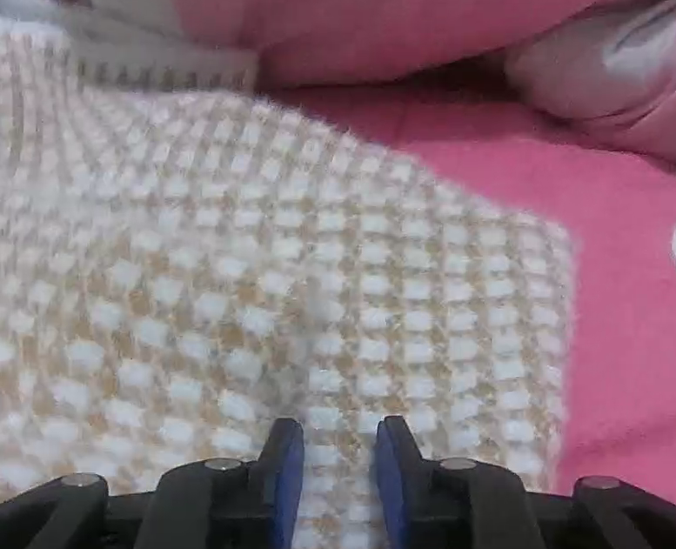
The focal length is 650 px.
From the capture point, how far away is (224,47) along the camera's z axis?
28.4 centimetres

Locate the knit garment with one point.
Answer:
(153,291)

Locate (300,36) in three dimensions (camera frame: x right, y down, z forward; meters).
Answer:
(-0.017, -0.108, 0.282)

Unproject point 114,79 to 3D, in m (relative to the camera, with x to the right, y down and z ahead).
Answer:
(-0.106, -0.094, 0.289)

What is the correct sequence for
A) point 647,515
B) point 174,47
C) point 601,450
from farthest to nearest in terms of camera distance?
point 174,47 → point 601,450 → point 647,515

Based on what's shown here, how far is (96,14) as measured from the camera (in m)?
0.265

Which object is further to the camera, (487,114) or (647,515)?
(487,114)

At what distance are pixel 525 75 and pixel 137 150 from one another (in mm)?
191

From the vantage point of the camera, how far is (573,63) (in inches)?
11.71

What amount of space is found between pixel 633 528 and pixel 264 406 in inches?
3.59

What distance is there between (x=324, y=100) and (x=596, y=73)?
0.452 ft

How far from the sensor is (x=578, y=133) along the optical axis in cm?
31.8

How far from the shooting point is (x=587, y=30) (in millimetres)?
294

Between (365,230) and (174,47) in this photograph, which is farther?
(174,47)

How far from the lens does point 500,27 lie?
11.17 inches

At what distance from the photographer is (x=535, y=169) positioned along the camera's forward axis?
0.963ft

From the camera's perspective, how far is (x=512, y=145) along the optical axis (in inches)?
12.17

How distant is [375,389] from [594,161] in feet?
0.688
